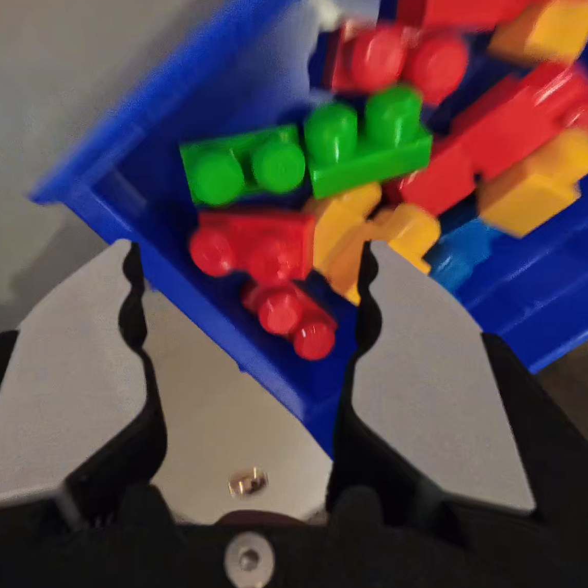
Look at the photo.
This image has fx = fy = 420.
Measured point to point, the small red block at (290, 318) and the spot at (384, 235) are 0.073 m apart.
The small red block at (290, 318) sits 0.252 m from the camera.
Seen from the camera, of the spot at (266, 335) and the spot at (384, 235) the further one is the spot at (266, 335).
